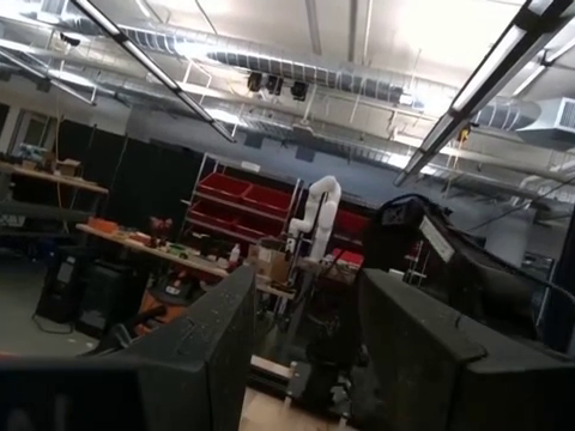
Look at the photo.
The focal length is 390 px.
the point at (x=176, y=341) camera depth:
0.2 feet
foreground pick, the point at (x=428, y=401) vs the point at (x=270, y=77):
the point at (x=428, y=401)
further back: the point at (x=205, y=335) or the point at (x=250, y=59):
the point at (x=250, y=59)
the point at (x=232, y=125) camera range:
14.5 feet
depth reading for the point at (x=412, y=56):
10.0 feet
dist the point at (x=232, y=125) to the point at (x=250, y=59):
3.6 feet
